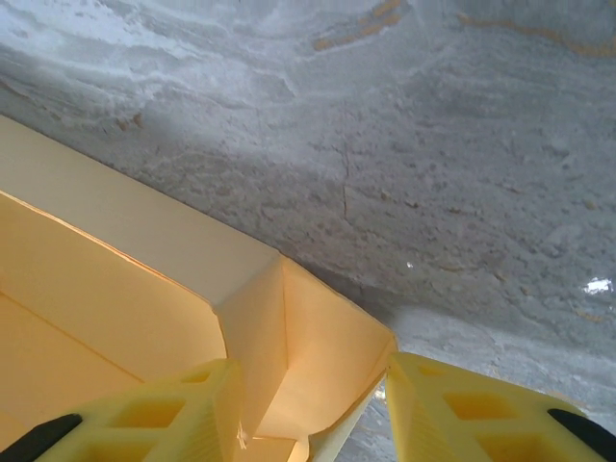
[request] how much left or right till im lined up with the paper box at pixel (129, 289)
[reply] 73mm left
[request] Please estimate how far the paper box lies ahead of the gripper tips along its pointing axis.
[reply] 58mm
